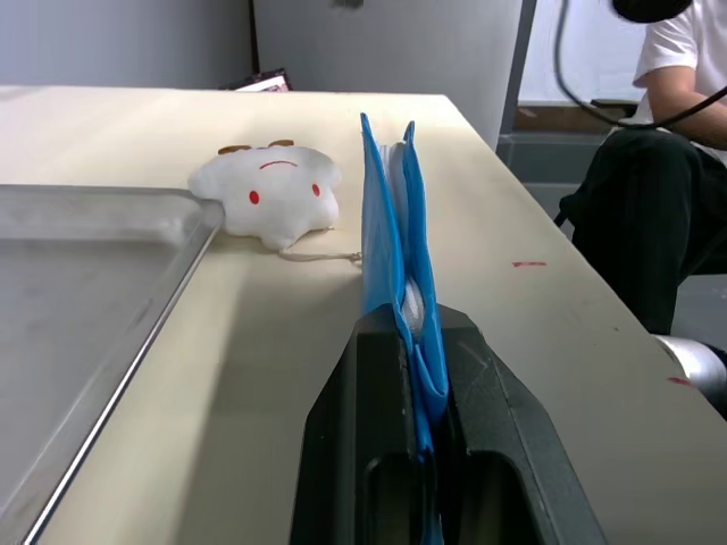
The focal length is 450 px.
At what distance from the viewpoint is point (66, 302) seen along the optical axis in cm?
22.2

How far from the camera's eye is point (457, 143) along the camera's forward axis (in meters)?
0.45

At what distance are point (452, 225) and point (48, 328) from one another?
232 mm

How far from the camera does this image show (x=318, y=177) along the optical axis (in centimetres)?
27.1

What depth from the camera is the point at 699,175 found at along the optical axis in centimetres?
85.2

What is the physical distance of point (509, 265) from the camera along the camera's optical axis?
25.3 cm

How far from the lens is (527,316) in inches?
8.40

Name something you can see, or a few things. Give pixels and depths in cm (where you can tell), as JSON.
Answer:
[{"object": "blue layers", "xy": [393, 250], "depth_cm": 9.2}, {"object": "seated person", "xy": [682, 137]}]

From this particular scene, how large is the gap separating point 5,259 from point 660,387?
0.34 m

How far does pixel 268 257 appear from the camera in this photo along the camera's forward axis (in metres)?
0.26

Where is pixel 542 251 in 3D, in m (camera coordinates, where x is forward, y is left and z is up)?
(0.267, -0.106, 0.013)

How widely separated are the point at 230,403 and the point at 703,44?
1189mm

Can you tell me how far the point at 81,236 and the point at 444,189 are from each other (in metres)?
0.26

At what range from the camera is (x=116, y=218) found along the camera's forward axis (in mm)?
283

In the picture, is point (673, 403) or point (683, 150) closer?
point (673, 403)

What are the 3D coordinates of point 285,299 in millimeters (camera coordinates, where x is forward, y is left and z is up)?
(223, 40, -13)

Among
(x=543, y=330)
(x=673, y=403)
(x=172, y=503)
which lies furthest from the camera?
(x=543, y=330)

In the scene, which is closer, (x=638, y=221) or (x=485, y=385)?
(x=485, y=385)
